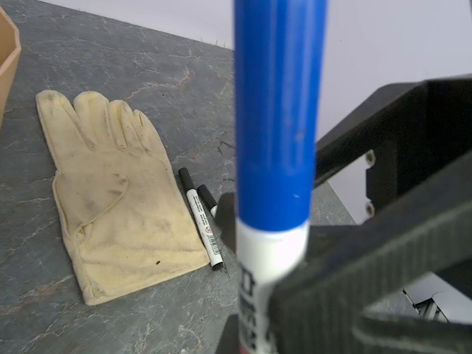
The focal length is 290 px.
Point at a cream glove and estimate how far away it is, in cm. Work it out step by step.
Position in the image: (115, 197)
Opposite edges: (79, 94), (148, 286)
Span in the image = sqrt((148 - 79)^2 + (286 - 94)^2) = 204 px
Real span: about 24.2 cm
Distance from the camera = focal length * real span / span in the image = 290 * 24.2 / 204 = 34.4 cm
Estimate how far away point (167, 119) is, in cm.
44.6
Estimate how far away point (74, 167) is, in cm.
30.5
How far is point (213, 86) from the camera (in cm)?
58.1
